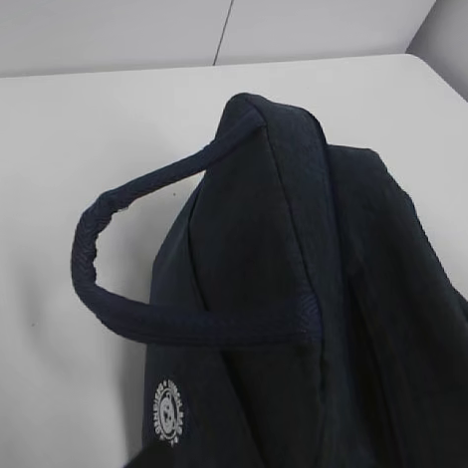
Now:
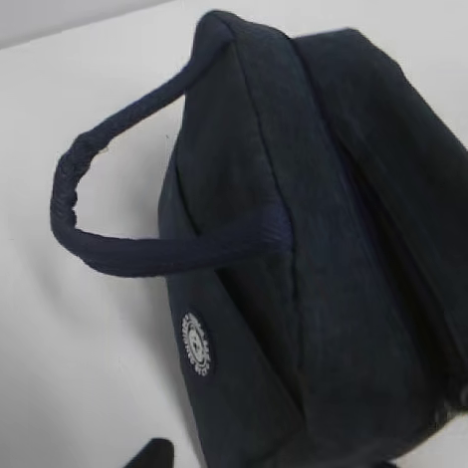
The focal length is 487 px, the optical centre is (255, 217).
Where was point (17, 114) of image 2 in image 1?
[9, 143]
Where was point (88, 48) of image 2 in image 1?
[92, 95]
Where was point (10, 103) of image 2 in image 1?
[5, 131]
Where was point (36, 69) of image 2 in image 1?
[38, 104]
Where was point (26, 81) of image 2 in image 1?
[25, 114]
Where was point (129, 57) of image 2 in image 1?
[130, 112]
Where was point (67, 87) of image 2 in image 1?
[64, 127]
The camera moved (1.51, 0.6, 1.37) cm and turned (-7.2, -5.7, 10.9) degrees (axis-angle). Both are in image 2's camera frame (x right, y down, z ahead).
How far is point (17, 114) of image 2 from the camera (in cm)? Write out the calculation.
Same point in image 1: (9, 143)
Lens distortion: small
Corrected for the turn = (9, 143) rotated by (7.2, 5.7, -10.9) degrees = (48, 127)
Parallax in x = 48 - 17 = 31 px
Pixels from centre = 48 - 255 = -207 px
Depth = (focal length * move right - pixels from centre * move ahead) / parallax = (487 * 1.51 - (-207) * 1.37) / 31 = (735.37 - (-283.59)) / 31 = 1018.96 / 31 = 32.9 cm
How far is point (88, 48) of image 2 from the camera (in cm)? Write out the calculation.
Same point in image 1: (92, 95)
Lens distortion: small
Corrected for the turn = (92, 95) rotated by (7.2, 5.7, -10.9) degrees = (114, 62)
Parallax in x = 114 - 88 = 26 px
Pixels from centre = 114 - 255 = -141 px
Depth = (focal length * move right - pixels from centre * move ahead) / parallax = (487 * 1.51 - (-141) * 1.37) / 26 = (735.37 - (-193.17)) / 26 = 928.54 / 26 = 35.7 cm
